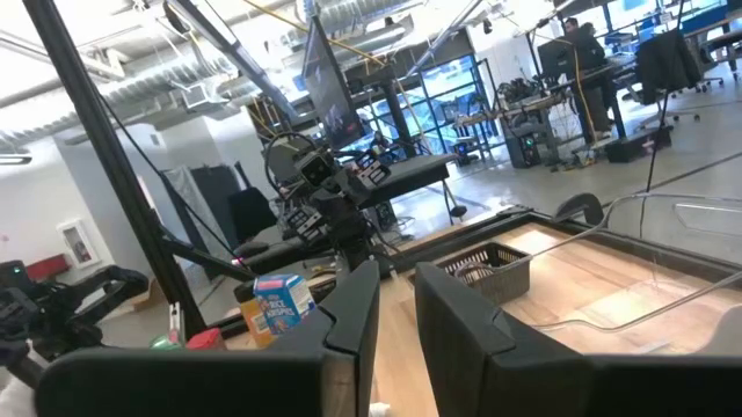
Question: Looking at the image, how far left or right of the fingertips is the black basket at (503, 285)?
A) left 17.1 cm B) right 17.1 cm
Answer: B)

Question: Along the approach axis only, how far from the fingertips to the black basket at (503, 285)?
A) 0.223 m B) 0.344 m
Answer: B)

